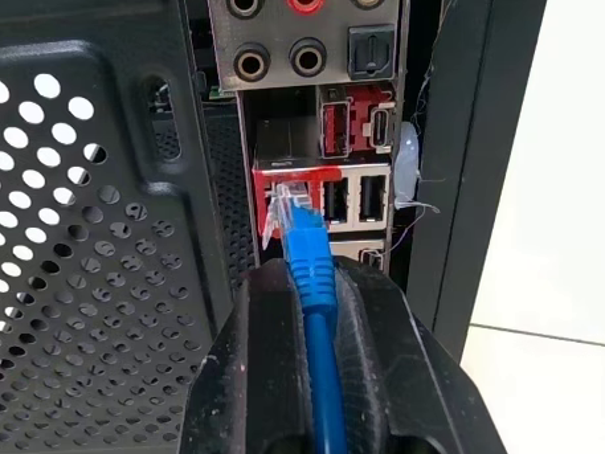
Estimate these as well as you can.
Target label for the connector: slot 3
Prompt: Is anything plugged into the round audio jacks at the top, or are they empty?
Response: The round audio jacks in view are empty.

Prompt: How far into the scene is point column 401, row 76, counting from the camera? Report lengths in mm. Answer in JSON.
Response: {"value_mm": 110}

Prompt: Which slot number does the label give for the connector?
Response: Slot 3.

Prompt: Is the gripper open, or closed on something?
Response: The gripper is closed on the blue cable.

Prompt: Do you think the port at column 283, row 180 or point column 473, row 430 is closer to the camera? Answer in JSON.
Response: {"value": "point column 473, row 430"}

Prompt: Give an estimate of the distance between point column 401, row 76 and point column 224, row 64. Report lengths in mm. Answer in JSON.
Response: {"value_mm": 37}

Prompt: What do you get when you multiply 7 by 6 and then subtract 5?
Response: The result is 37.

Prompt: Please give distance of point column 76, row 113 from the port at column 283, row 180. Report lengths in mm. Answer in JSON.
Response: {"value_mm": 47}

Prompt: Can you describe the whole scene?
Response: A dark gripper is holding a blue network cable up to the connector panel on the back of a computer. The panel has round audio jacks and several rectangular ports, some of them red. A black perforated metal panel is on the left, and a pale surface shows on the right.

